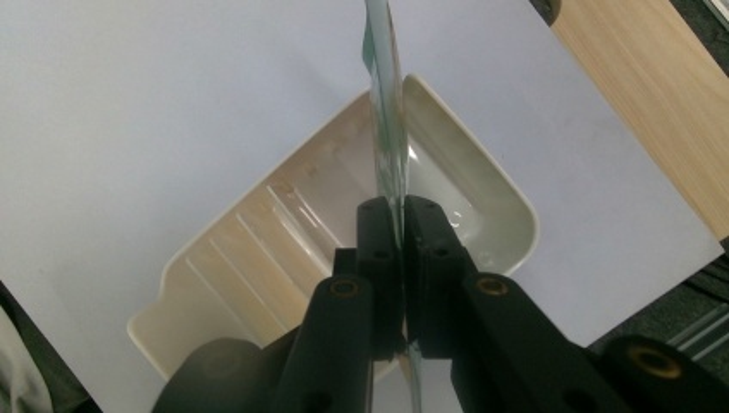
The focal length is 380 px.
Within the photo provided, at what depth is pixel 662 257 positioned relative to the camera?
0.285 meters

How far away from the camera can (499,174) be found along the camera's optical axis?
211mm

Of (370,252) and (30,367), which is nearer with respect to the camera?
(370,252)

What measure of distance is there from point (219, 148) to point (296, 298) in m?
0.140

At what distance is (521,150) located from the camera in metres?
0.291

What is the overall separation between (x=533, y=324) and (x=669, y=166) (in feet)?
1.084

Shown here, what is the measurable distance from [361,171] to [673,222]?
242mm

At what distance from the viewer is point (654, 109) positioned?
30.0 cm

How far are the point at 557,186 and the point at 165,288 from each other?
303 millimetres

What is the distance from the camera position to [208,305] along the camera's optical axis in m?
0.287

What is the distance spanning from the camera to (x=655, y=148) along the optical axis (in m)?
0.300

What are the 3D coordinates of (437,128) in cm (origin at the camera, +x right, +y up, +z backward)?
(4.9, 5.2, -25.1)

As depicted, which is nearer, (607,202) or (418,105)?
(418,105)

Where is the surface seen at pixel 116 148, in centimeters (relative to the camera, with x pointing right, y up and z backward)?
(-21.3, 4.9, -32.0)

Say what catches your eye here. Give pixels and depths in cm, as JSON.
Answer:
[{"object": "tray", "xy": [258, 258], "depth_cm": 30.3}]

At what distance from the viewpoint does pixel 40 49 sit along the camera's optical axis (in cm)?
32.1

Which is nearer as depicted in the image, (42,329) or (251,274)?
(251,274)

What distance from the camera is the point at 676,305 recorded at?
87.5 centimetres
